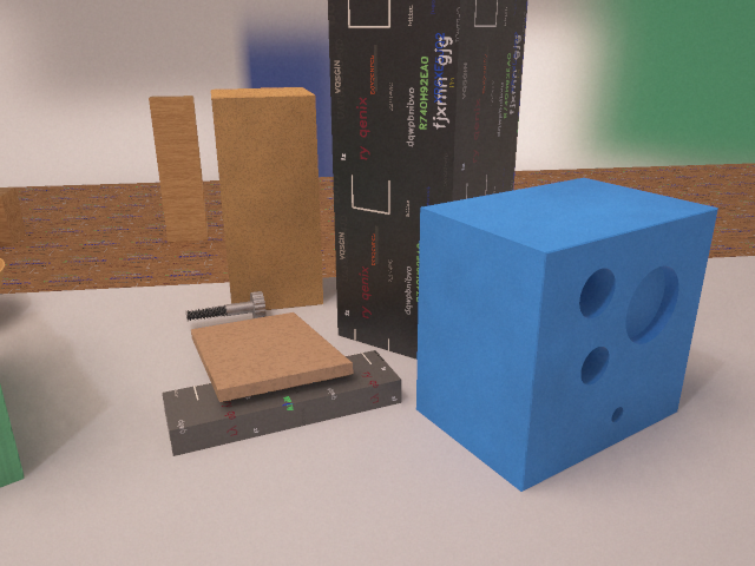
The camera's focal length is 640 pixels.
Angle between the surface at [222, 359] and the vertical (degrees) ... 80
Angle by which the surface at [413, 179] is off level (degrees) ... 90
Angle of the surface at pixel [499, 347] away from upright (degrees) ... 0
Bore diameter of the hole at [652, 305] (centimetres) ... 3.6
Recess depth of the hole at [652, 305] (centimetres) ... 0.7
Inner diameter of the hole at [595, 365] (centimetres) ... 1.8
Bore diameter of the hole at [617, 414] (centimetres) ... 0.8
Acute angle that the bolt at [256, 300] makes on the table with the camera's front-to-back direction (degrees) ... 70
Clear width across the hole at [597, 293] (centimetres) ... 2.1
